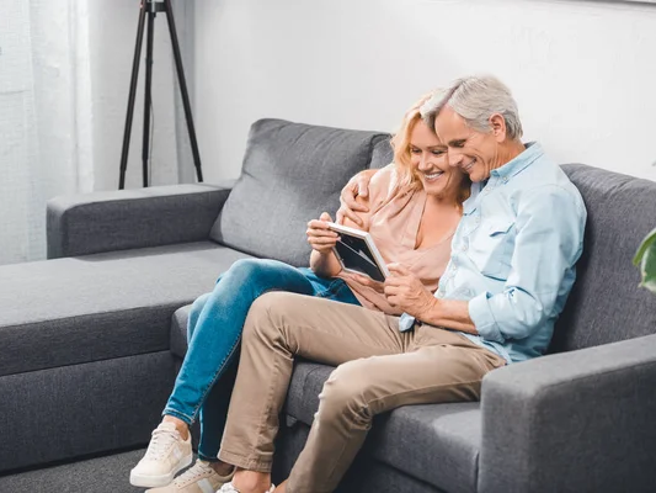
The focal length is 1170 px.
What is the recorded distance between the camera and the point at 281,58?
14.3 feet

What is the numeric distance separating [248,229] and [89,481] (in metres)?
1.08

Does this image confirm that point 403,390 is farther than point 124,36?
No

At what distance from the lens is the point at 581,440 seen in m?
2.22

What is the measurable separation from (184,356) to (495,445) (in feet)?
4.08

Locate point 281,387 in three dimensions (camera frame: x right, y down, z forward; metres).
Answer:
(-0.11, 0.33, 2.71)

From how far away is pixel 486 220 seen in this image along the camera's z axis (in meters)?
2.69

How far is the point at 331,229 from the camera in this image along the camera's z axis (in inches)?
113

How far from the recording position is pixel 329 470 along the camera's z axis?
98.0 inches

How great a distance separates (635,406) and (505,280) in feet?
1.57

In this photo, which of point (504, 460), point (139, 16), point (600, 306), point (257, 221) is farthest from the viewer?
point (139, 16)

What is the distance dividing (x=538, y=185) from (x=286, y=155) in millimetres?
1372

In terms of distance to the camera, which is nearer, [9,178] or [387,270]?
[387,270]

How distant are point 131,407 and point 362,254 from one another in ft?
2.91

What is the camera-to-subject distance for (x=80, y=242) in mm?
3824

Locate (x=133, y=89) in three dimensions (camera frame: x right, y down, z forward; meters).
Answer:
(-0.76, -0.61, 4.55)

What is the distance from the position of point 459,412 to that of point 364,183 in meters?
0.86

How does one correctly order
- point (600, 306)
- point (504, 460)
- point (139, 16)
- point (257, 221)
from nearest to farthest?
point (504, 460)
point (600, 306)
point (257, 221)
point (139, 16)

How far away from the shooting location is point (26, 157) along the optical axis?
458 cm

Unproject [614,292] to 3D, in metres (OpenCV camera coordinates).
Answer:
(0.63, 0.10, 2.56)

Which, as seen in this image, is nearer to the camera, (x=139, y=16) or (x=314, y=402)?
(x=314, y=402)

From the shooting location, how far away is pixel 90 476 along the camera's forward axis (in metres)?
3.12

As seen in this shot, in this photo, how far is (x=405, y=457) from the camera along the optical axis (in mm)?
2429
